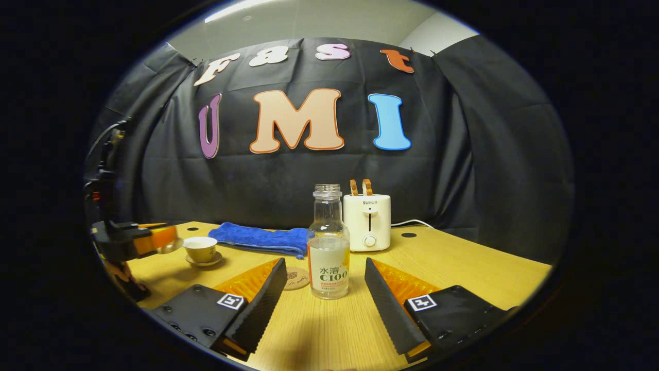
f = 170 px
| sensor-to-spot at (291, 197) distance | 63.0 cm |
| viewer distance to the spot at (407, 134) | 60.9 cm |
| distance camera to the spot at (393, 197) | 63.3 cm |
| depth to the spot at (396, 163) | 61.7 cm |
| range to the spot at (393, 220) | 65.2 cm |
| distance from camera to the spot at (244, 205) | 63.1 cm |
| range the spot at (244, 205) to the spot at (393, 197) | 62.5 cm |
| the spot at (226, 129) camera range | 57.1 cm |
